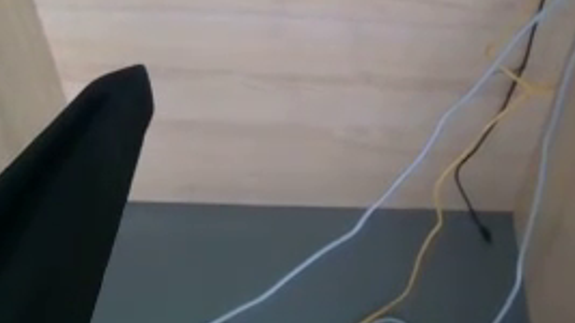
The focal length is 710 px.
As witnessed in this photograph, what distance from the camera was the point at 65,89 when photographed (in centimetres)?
106.3

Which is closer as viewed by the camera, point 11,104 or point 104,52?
point 11,104

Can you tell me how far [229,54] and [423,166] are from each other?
0.370 meters

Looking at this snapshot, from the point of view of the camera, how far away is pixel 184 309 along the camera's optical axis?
1151 mm

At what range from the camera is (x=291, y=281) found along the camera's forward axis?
1.164 metres

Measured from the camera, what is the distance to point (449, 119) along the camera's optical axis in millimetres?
1053

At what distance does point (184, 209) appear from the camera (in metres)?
1.250

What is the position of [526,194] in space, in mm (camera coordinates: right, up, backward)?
(398, -59, -1143)

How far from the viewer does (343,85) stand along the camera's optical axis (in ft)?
3.359

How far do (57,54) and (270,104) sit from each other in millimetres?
300

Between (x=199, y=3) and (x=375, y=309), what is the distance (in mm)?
545

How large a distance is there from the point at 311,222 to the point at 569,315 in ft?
1.483

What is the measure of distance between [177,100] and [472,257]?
0.543 m

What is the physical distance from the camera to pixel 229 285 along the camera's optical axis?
3.835 feet

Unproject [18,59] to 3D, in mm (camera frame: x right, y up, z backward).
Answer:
(-322, 124, -898)

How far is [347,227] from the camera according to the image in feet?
3.976

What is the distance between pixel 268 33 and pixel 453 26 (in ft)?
0.820

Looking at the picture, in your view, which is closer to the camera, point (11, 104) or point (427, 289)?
point (11, 104)

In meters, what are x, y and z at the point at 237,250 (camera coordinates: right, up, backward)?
(-0.077, -0.150, -1.199)

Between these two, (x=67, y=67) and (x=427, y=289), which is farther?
(x=427, y=289)

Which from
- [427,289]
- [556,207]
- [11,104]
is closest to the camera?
[11,104]

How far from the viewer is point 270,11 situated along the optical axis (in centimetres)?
93.2

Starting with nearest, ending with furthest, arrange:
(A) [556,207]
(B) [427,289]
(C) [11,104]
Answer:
(C) [11,104], (A) [556,207], (B) [427,289]
